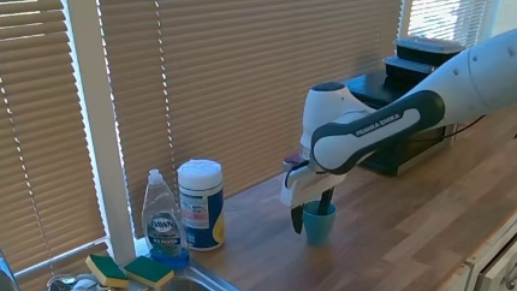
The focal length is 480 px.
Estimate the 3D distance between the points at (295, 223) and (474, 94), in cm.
49.7
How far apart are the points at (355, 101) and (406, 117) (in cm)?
18.0
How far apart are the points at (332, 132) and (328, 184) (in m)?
0.255
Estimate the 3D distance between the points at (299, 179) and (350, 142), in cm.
18.8
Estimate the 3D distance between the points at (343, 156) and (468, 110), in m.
0.215
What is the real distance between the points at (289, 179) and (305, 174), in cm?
4.0
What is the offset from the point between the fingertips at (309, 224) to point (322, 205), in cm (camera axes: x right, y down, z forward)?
3.2, -4.7, -0.1
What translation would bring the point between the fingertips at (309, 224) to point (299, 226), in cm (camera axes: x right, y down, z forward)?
-2.9, 0.5, -4.8
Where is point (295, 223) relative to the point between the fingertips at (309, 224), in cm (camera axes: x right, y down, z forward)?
-4.0, -0.3, -4.1
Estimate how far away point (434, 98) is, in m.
0.761
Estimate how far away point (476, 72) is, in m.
0.727
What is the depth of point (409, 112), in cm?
78.4
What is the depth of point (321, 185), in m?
1.096
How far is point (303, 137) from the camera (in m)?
1.029
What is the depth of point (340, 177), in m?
1.138
